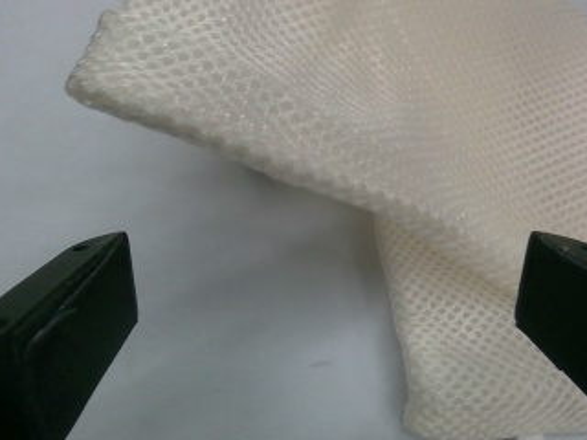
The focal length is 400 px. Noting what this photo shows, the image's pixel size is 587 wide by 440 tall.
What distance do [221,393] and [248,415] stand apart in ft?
0.042

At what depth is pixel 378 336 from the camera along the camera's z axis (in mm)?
168

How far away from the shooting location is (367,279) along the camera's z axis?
18.0 centimetres

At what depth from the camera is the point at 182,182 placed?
0.184 m

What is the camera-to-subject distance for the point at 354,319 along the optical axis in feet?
0.556

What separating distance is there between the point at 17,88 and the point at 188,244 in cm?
11.7

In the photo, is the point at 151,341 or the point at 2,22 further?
the point at 2,22

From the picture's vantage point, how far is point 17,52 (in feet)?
0.653

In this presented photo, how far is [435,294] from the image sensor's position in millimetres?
166

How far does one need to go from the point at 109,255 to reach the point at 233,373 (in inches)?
3.52

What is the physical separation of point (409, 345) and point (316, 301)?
41mm

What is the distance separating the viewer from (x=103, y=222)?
0.167m

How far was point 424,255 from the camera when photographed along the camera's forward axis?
171mm

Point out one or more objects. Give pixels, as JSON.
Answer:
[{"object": "mesh-textured towel", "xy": [411, 138]}]

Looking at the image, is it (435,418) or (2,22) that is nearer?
(435,418)

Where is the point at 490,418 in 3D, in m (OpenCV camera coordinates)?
(0.075, 0.075, 0.151)

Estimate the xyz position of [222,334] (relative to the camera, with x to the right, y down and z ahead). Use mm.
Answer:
(-28, 45, 156)
